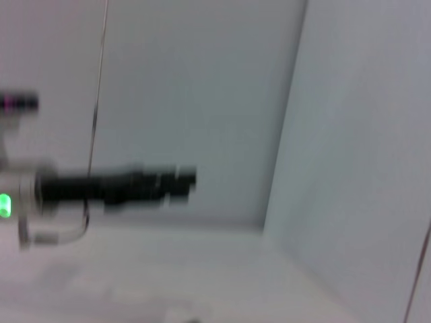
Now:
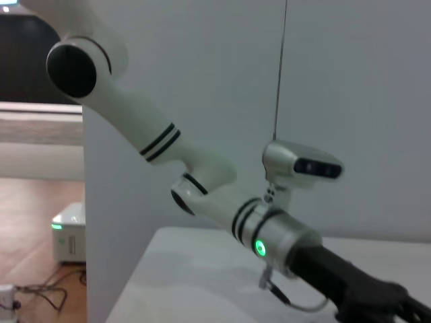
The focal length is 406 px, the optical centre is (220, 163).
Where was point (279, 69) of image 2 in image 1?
[102, 36]
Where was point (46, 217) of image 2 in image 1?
out of view
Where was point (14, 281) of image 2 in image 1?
out of view
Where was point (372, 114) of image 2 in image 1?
[197, 97]
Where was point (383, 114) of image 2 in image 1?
[208, 98]
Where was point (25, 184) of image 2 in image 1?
out of view
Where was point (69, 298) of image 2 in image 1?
out of view
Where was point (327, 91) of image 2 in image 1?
[155, 68]
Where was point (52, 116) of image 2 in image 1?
out of view
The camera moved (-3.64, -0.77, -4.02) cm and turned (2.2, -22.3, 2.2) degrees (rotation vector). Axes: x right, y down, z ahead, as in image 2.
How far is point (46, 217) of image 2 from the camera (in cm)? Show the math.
In image 1: out of view, so can't triangulate
Depth by eye ≈ 278.3 cm
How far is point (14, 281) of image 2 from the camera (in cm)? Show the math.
In image 1: out of view, so can't triangulate
Depth by eye ≈ 196.2 cm
